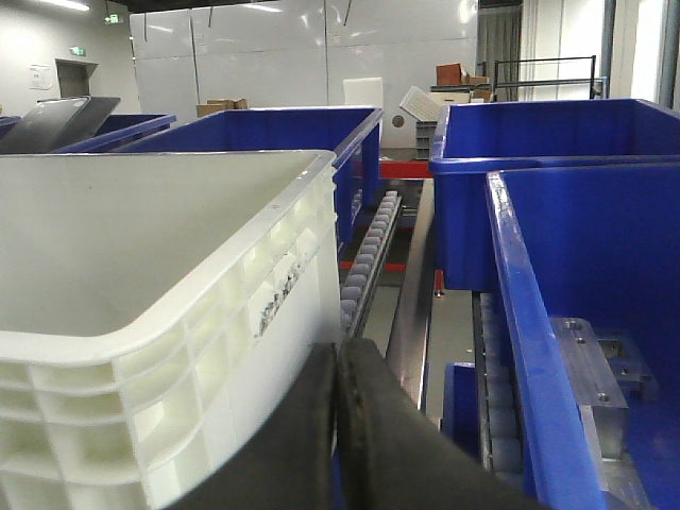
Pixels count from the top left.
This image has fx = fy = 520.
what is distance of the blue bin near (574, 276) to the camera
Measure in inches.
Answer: Approx. 23.0 inches
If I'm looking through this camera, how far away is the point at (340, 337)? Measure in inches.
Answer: Approx. 16.9 inches
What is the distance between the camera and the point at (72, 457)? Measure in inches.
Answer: Approx. 7.3 inches
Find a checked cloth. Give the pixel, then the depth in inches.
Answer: I'd need a view that shows the checked cloth, and this one doesn't.
